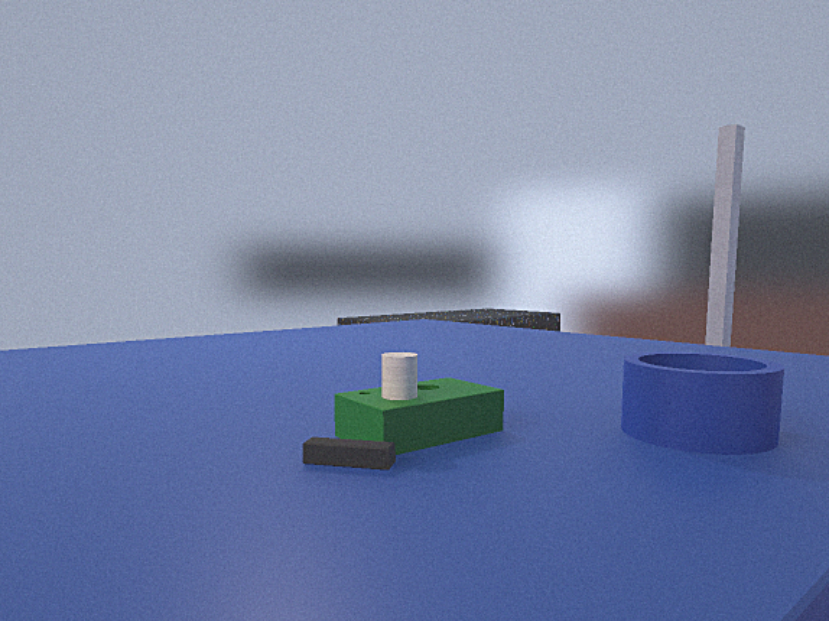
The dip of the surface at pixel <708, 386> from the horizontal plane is 90 degrees.
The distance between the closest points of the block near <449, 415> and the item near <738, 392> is 8.0 cm.
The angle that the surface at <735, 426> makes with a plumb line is 0 degrees.
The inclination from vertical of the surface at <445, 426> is 0 degrees.
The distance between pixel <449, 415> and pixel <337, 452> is 7.9 cm.
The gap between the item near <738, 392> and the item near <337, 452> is 16.0 cm.
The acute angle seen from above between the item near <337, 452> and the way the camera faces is 77 degrees.
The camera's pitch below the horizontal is 4 degrees.
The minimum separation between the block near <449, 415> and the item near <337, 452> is 0.7 cm.
